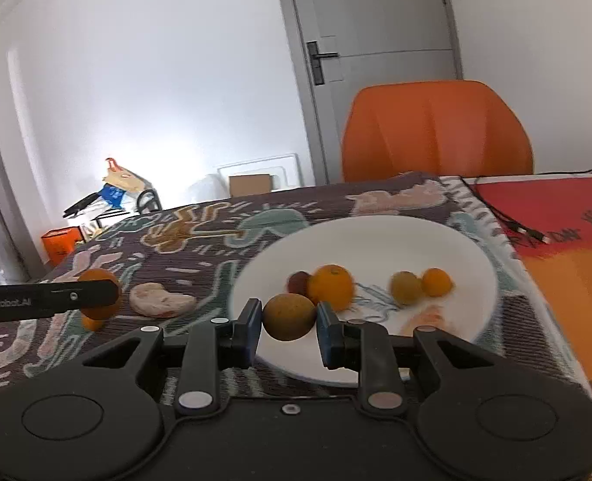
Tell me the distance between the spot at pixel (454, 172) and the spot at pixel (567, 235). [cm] roughly 45.7cm
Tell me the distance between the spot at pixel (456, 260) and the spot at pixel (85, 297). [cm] roughly 27.1cm
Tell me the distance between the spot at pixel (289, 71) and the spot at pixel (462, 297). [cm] roughly 159.3cm
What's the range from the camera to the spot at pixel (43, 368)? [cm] roughly 23.7cm
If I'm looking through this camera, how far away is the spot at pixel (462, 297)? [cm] roughly 21.1cm
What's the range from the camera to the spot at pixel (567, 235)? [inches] roughly 11.2in
